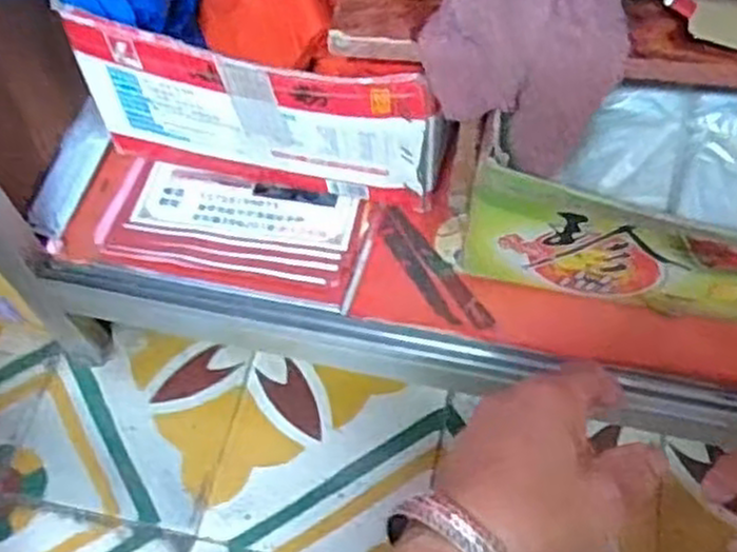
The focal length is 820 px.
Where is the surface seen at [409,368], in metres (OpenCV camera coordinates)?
(0.034, 0.076, 0.675)

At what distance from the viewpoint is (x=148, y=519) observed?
0.753m

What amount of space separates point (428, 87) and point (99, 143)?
0.361m

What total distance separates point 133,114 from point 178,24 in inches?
3.77

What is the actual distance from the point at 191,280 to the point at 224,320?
4.5 cm

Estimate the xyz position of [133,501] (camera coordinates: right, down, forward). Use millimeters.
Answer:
(-219, 211, 763)

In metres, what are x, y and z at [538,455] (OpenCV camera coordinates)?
(0.059, 0.062, 0.283)

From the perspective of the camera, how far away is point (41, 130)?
0.729 m

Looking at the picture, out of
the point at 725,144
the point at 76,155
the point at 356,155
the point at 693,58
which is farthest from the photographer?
the point at 76,155

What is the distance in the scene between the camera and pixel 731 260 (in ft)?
1.823

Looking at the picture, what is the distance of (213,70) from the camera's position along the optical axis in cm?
62.4

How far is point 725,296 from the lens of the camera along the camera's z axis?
1.958 ft

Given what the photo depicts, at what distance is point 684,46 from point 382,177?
0.269 m

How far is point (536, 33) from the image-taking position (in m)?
0.522

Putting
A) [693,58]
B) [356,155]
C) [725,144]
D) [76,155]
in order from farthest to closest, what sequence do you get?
[76,155]
[356,155]
[725,144]
[693,58]

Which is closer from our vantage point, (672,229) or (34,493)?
(672,229)

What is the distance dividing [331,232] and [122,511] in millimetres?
324

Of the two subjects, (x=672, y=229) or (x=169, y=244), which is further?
(x=169, y=244)

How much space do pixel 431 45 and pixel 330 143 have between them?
147mm

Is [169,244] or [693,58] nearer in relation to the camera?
[693,58]

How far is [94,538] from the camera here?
2.464 feet

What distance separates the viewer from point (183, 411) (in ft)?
2.649

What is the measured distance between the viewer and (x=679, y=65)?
1.737ft
